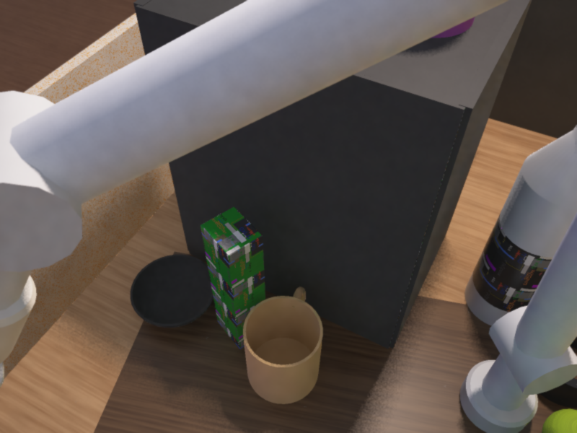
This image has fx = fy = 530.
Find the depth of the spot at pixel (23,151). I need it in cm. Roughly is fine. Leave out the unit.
23
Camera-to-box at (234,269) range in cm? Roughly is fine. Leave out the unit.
54
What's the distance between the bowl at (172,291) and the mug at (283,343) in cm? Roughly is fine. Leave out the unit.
17
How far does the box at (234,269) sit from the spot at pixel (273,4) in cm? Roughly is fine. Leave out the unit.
37
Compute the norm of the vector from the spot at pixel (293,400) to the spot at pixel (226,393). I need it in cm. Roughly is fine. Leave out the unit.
8
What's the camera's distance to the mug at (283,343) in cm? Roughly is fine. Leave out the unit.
67
